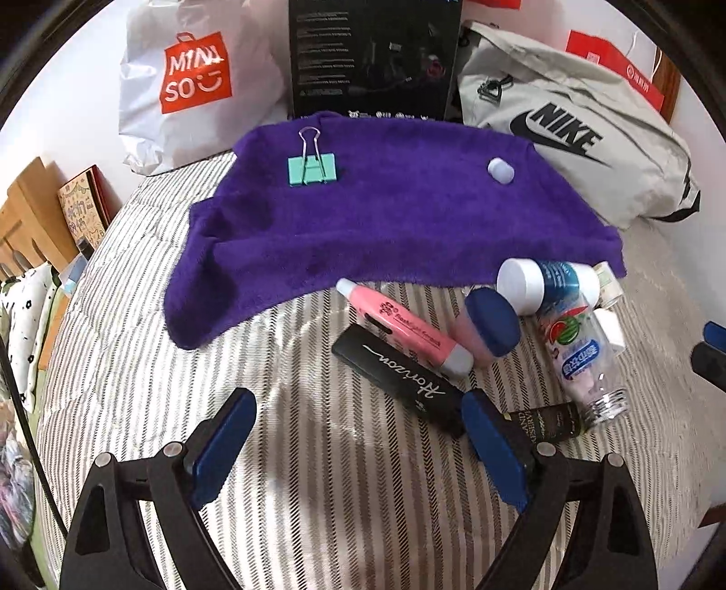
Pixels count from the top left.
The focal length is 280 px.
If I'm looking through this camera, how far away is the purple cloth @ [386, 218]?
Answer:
Approximately 0.201 meters.
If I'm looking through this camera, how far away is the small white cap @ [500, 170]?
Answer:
Approximately 0.234 meters.
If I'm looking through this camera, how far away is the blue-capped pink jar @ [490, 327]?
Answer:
Approximately 0.121 meters.
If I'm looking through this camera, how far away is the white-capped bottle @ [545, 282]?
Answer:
Approximately 0.138 meters.
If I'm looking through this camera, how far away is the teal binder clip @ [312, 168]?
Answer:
Approximately 0.219 meters.
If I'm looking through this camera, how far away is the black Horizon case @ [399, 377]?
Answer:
Approximately 0.131 meters.
